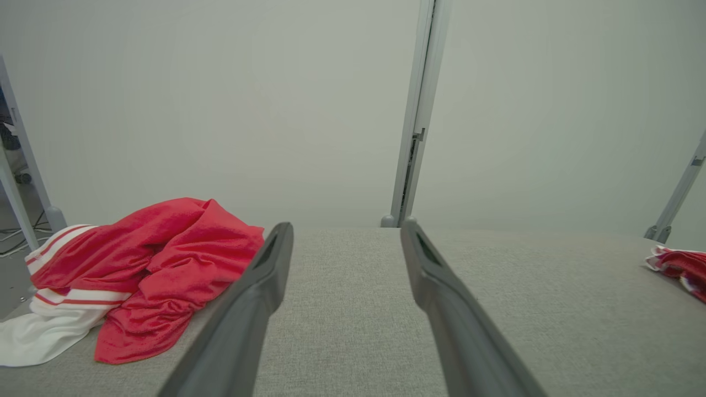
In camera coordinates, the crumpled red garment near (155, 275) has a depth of 9.7 inches.
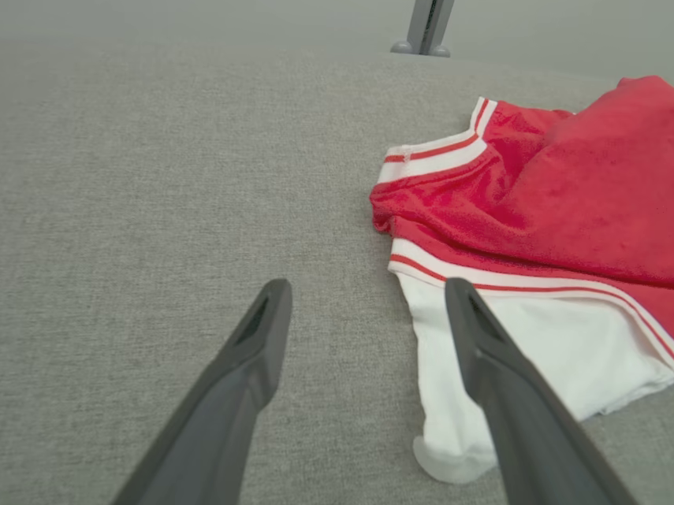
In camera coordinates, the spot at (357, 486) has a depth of 5.7 inches.
